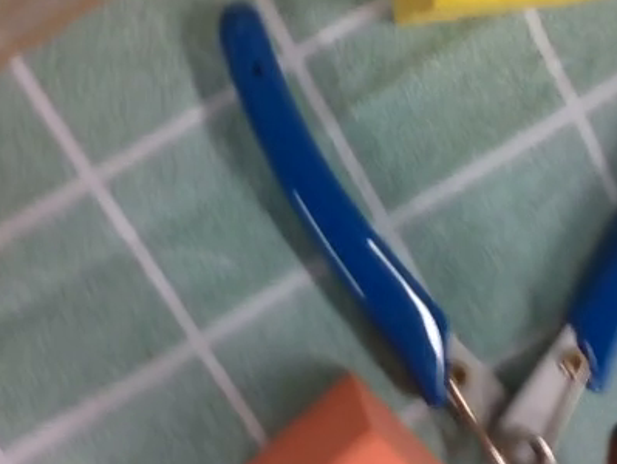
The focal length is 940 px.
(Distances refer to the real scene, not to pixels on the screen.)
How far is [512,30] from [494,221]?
4.1 centimetres

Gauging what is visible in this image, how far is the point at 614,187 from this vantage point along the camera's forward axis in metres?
0.208

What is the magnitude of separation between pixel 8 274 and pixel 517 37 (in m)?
0.118

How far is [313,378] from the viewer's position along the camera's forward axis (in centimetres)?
20.7

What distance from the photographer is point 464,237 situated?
0.678ft

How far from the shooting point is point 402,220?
0.673 ft

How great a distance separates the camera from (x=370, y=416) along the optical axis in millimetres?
183

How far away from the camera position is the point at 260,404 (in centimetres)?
20.7

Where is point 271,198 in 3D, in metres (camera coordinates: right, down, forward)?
(-0.008, -0.007, 0.202)

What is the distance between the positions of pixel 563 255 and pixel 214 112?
0.273 ft

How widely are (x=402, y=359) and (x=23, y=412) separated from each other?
0.082 metres

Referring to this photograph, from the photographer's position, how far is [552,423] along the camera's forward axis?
209mm

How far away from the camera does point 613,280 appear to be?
204 millimetres

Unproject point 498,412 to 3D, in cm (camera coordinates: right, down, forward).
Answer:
(4.3, 4.1, 21.1)

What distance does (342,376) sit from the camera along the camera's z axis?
208 mm

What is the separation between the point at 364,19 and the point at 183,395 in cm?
8.9

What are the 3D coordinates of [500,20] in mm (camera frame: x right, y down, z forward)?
(41, -44, 202)

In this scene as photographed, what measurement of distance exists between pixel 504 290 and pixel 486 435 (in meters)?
0.034
